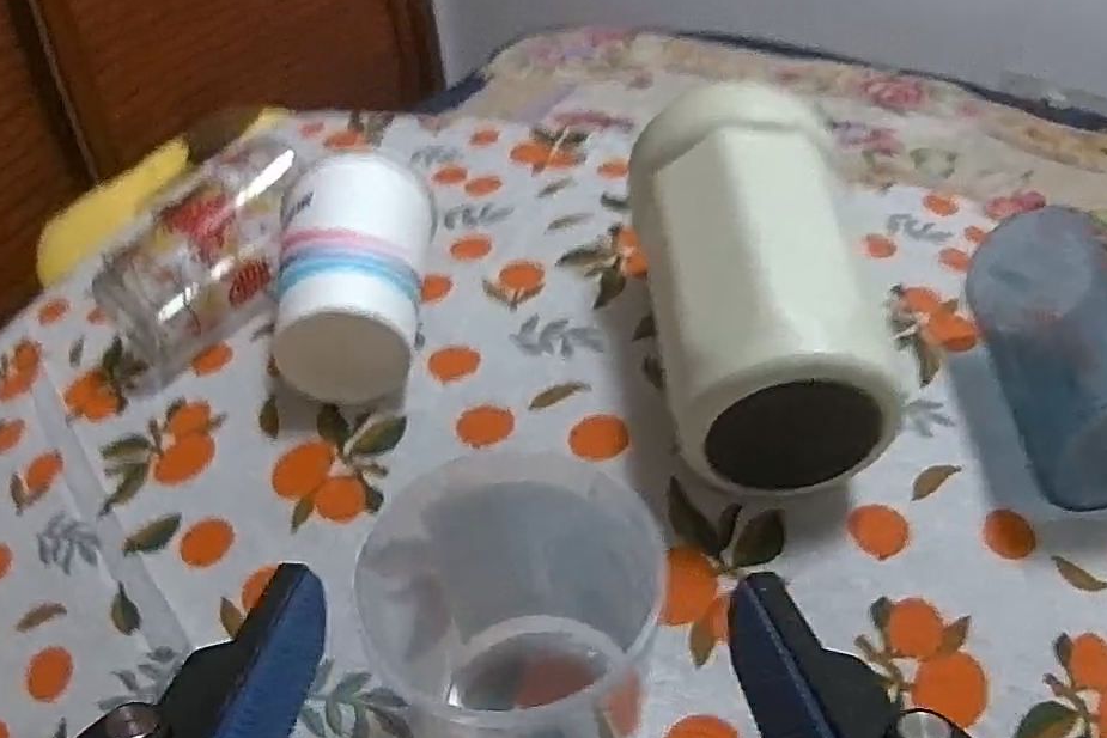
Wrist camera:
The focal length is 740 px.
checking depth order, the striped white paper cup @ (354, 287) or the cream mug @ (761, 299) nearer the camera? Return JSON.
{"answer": "cream mug"}
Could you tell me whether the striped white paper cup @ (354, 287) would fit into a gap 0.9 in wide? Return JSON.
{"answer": false}
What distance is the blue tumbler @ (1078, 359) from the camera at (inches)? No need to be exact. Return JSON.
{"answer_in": 7}
